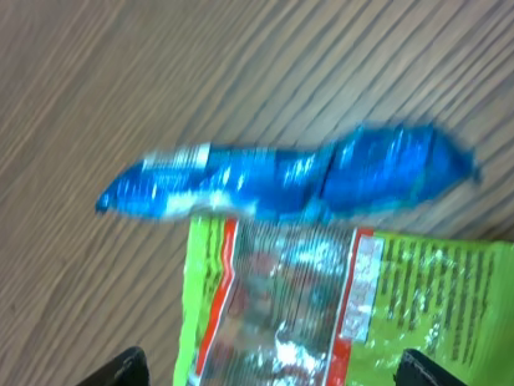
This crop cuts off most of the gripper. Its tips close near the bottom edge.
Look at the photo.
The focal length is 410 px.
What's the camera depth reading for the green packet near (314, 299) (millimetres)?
about 216 millimetres
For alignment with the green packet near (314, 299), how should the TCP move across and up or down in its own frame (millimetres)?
23 millimetres right / 56 millimetres down
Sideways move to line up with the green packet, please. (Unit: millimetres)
23 millimetres right
